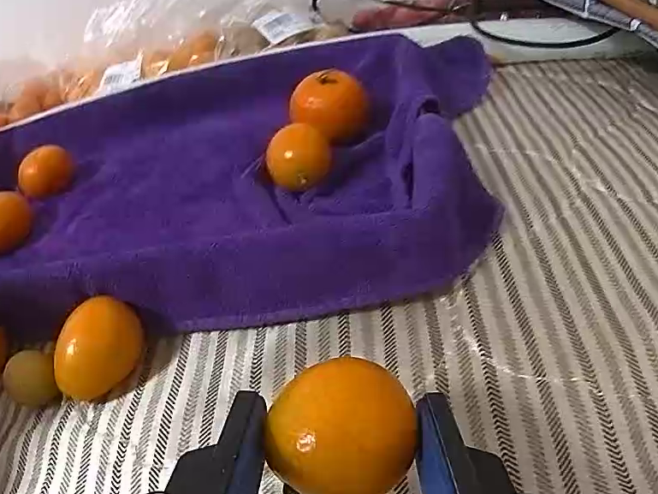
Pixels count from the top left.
Question: Suppose the image is mirrored so that its top and bottom trade places. Is the purple towel near (170, 221) then on the right or left side?
Answer: left

Question: Should a centred tool travel away from or towards the left side of the frame to grab the purple towel near (170, 221)?
Answer: towards

